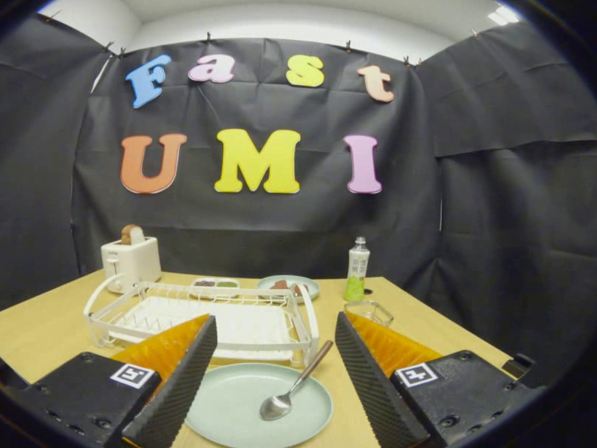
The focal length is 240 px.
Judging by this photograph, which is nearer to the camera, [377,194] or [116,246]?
[116,246]

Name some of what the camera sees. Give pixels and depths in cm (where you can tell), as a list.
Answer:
- pale green plate [241,413]
- green-and-white bottle [357,270]: 64.1 cm
- small clear basket [368,313]
- metal spoon [292,390]: 24.7 cm
- white dish rack [247,322]: 46.3 cm
- white toaster [131,260]: 50.4 cm

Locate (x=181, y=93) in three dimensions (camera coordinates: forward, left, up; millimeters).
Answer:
(811, 506, 674)

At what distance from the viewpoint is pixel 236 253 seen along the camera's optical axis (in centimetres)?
91.1

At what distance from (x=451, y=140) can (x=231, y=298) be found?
1164 millimetres

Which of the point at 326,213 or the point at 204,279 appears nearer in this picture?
the point at 204,279

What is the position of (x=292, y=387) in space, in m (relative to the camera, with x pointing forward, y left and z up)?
(0.253, 0.002, -0.260)

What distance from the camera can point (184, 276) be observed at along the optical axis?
0.78m

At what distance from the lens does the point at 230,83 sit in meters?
0.85

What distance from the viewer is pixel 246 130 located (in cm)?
88.8

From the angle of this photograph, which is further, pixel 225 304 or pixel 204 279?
pixel 204 279

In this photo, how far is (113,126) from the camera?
2.427 ft

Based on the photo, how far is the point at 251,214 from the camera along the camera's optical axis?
3.010 ft

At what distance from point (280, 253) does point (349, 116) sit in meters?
0.75

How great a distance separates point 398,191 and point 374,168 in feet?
0.54

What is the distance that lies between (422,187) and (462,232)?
304 mm

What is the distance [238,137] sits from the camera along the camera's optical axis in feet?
2.90

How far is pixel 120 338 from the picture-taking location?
281 mm
